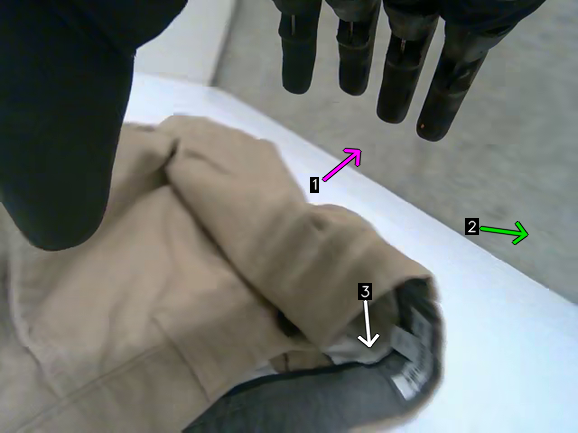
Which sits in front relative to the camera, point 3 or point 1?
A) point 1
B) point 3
B)
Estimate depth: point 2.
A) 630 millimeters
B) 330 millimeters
A)
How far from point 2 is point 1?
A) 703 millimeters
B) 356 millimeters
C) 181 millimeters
B)
